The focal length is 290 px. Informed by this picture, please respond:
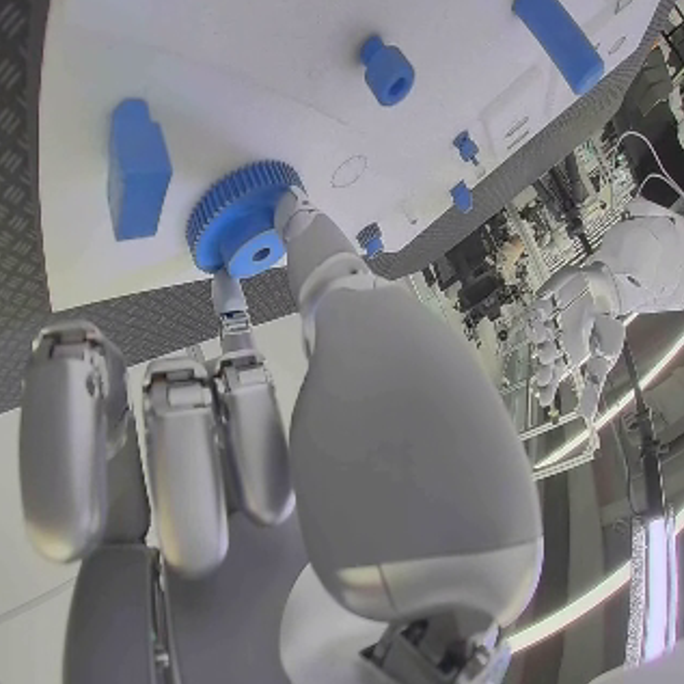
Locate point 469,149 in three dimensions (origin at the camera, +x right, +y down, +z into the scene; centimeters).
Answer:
(9.8, -11.4, 19.2)

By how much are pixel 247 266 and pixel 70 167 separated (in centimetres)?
8.5

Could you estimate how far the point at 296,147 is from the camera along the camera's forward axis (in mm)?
116

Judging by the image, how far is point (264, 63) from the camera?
0.069 m

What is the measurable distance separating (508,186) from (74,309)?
606 millimetres

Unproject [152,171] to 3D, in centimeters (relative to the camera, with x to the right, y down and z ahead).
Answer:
(-4.4, -3.2, 5.4)

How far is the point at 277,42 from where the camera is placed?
6.5 centimetres

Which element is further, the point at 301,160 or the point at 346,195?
the point at 346,195

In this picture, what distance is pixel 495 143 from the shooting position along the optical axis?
0.221 m

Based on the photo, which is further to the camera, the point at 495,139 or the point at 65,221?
the point at 495,139

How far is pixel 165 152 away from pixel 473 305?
80.65 inches

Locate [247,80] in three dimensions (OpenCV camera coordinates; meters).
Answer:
(-0.028, -0.064, 0.072)

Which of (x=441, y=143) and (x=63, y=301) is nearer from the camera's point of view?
(x=63, y=301)

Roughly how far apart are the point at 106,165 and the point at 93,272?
0.189ft

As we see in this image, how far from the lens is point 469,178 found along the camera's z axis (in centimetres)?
29.6

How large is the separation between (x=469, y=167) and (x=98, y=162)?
308mm

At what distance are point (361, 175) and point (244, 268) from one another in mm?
90

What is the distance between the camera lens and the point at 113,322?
6.67 inches

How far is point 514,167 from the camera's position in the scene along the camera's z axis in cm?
37.2

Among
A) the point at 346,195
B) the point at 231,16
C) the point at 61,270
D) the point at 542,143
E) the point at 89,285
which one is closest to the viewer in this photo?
the point at 231,16

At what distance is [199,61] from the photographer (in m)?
0.058

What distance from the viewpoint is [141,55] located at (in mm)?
47

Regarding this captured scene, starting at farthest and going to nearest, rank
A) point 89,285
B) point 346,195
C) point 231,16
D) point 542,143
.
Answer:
point 542,143 → point 346,195 → point 89,285 → point 231,16
